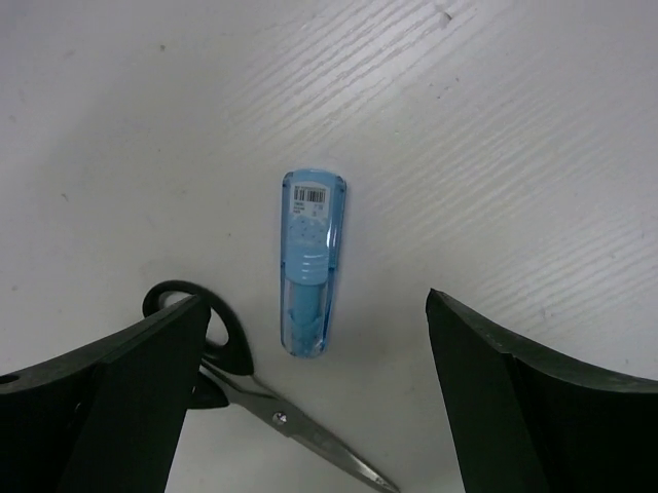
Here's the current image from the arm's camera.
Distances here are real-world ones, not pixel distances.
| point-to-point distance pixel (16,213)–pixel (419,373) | 21.4 centimetres |
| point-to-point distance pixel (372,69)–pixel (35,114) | 16.1 centimetres |
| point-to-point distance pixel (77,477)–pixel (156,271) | 13.3 centimetres |
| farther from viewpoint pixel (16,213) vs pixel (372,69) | pixel (16,213) |
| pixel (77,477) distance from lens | 7.4 centimetres |
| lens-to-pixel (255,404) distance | 19.8 centimetres |
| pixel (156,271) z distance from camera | 19.7 centimetres |
